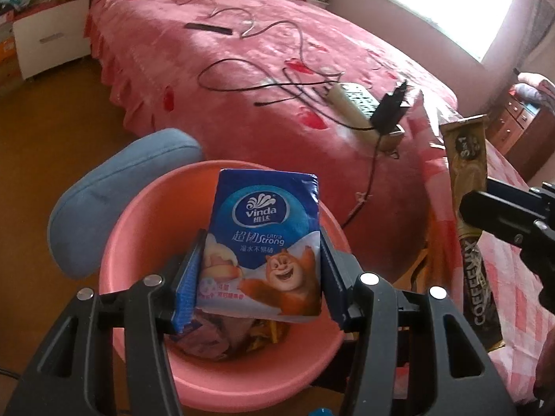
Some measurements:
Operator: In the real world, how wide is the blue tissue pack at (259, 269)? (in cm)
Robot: Just about 5.0 cm.
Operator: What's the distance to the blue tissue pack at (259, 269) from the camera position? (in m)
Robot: The blue tissue pack at (259, 269) sits about 0.093 m away.
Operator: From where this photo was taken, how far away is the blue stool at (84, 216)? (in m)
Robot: Around 0.200 m.
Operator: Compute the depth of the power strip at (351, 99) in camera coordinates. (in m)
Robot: About 0.432 m from the camera.
